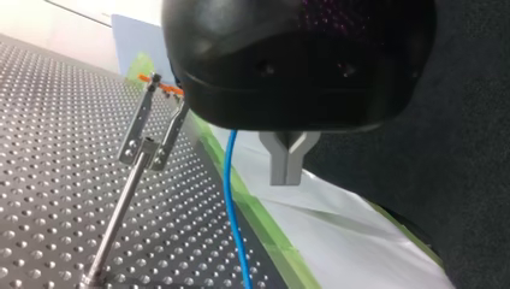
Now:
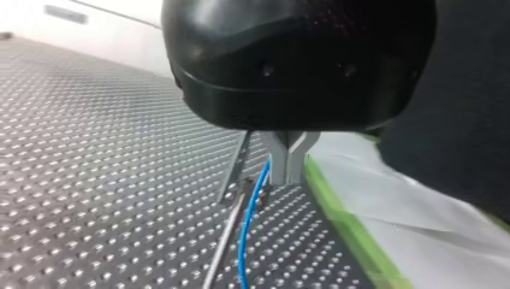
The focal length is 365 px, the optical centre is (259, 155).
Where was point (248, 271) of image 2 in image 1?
[148, 241]
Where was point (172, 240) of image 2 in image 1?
[68, 211]
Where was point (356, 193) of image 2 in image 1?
[259, 179]
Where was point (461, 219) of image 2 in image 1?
[348, 206]
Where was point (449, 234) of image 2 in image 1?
[337, 216]
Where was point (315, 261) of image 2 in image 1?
[216, 234]
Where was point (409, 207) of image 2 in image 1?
[305, 194]
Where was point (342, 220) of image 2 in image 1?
[244, 201]
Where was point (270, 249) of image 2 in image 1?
[172, 223]
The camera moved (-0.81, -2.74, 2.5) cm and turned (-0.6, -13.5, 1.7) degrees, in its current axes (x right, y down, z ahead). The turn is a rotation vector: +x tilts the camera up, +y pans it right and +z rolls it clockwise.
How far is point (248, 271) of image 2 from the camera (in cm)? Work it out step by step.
Match in image 1: (148, 241)
Lens distortion: small
Without the rotation = (148, 241) rotated by (0.6, 13.5, -1.7) degrees = (240, 235)
Shift in y = 235 - 271 = -36 px
Pixels from centre = 235 - 155 = 80 px
Depth = (focal length × move down - pixels from centre × move ahead) / shift = (365 × (-2.74) - 80 × 2.5) / (-36) = (-1000.1 - 200) / (-36) = -1200.1 / (-36) = 33.3 cm
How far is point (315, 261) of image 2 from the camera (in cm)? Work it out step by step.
Match in image 1: (216, 234)
Lens distortion: small
Without the rotation = (216, 234) rotated by (0.6, 13.5, -1.7) degrees = (305, 230)
Shift in y = 230 - 261 = -31 px
Pixels from centre = 230 - 155 = 75 px
Depth = (focal length × move down - pixels from centre × move ahead) / shift = (365 × (-2.74) - 75 × 2.5) / (-31) = (-1000.1 - 187.5) / (-31) = -1187.6 / (-31) = 38.3 cm
